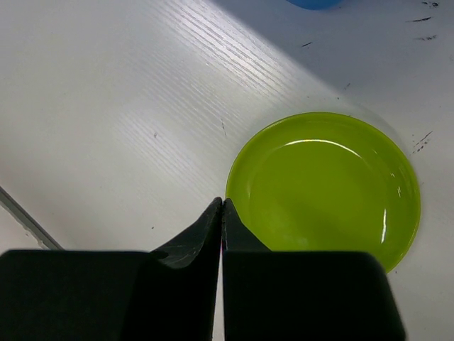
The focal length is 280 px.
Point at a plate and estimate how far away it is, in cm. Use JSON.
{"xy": [320, 181], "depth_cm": 23.3}
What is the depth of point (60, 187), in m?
0.324
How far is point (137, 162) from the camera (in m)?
0.286
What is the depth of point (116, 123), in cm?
28.7
